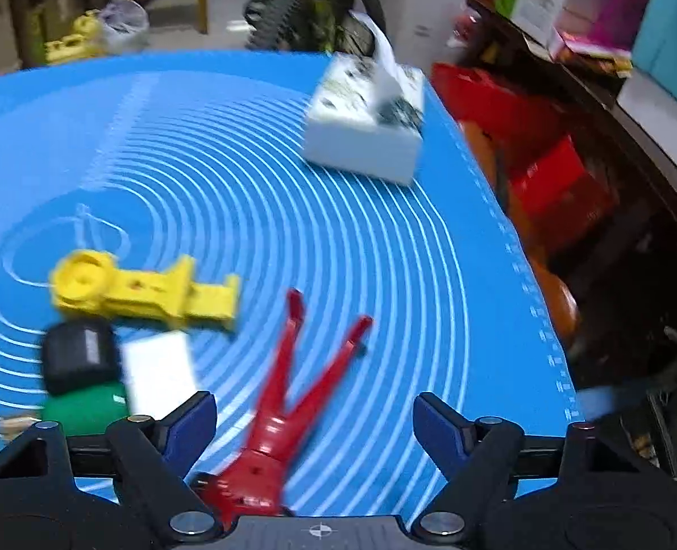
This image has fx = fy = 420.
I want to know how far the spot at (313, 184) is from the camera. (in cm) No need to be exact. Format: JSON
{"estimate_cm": 32}

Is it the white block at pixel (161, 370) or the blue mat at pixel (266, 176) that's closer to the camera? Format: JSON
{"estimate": "white block"}

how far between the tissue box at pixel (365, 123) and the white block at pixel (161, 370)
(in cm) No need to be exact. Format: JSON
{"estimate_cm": 22}

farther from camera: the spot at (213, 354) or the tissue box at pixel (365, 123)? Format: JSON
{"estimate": "tissue box at pixel (365, 123)"}

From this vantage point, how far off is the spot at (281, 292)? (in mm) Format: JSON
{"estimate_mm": 253}

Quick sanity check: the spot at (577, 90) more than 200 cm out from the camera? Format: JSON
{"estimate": false}

